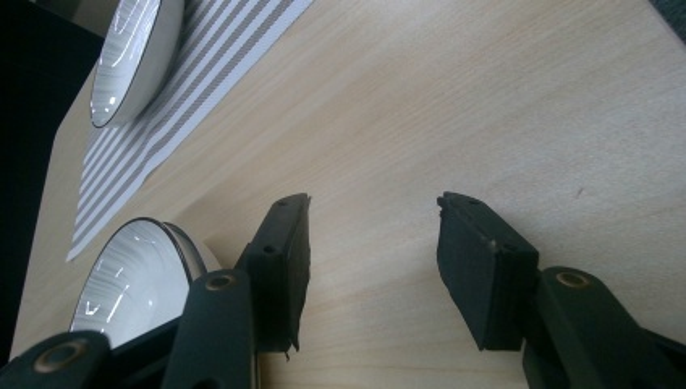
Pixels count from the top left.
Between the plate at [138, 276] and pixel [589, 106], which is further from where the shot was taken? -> The plate at [138, 276] is more distant.
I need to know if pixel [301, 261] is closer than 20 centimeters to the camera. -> Yes
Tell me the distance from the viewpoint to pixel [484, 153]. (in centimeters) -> Approximately 11.7 centimeters.
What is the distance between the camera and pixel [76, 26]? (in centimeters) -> Approximately 122.7 centimeters.
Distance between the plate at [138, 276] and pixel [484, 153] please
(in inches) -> ~8.6 inches
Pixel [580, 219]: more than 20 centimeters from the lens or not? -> No
